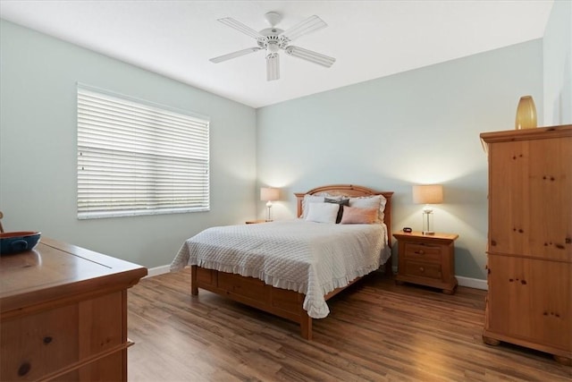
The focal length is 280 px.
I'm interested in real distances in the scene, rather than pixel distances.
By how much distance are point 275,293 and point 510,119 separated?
3183mm

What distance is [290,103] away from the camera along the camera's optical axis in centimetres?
507

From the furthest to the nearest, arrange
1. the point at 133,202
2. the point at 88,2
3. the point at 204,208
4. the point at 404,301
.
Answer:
the point at 204,208 > the point at 133,202 > the point at 404,301 > the point at 88,2

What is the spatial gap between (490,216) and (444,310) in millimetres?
1138

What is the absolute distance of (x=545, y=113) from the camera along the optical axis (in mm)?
2912

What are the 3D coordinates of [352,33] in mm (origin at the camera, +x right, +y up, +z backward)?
(676, 1598, -2875)

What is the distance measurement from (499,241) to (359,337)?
4.15 feet

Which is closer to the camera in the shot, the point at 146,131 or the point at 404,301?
the point at 404,301

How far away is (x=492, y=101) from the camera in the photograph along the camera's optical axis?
3.27m

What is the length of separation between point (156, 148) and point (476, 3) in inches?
153

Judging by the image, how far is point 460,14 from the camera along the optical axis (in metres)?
2.59

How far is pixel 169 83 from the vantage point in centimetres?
403

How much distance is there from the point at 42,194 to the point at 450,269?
441cm

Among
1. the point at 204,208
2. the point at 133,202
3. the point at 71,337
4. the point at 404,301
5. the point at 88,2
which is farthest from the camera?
the point at 204,208

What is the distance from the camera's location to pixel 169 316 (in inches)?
102

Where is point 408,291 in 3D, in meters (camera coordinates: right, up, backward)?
(1.41, -1.15, -3.25)

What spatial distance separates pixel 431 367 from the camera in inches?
72.8

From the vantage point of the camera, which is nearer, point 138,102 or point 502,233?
point 502,233

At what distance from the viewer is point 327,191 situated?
176 inches

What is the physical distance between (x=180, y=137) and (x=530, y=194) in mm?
4056

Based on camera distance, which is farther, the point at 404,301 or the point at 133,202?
the point at 133,202

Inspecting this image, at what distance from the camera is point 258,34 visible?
104 inches

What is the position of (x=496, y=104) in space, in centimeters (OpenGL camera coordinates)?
(241, 99, -324)
